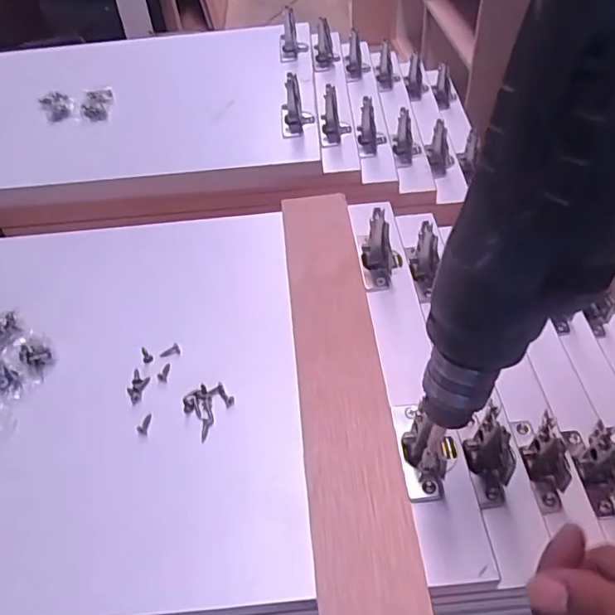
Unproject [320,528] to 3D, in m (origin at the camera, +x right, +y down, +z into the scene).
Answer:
(0.007, 0.127, 0.314)

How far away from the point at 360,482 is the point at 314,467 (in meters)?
0.030

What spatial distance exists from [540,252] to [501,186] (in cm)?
2.8

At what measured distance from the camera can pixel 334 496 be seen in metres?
0.326

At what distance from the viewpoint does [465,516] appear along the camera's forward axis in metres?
0.321

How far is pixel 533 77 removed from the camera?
17.9 cm

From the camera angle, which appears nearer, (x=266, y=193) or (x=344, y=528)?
(x=344, y=528)

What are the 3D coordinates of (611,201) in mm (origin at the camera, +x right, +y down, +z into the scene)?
(106, -37, 191)

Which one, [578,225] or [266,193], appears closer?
[578,225]

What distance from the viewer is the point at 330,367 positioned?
0.382 meters

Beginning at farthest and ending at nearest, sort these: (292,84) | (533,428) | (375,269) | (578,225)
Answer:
1. (292,84)
2. (375,269)
3. (533,428)
4. (578,225)

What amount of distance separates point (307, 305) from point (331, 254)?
0.209ft

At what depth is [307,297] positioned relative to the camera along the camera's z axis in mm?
434

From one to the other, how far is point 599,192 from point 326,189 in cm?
41.8

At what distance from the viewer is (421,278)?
47.5 cm

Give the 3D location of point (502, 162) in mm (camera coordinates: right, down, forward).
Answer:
(72, -53, 201)

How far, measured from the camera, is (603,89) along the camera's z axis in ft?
0.558

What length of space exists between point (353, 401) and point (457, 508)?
0.298 ft

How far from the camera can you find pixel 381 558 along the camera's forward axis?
300 millimetres

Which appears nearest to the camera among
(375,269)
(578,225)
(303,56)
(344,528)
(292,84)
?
(578,225)

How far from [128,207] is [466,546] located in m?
0.487

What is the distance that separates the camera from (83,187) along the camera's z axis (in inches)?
22.99

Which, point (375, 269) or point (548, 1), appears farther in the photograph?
point (375, 269)
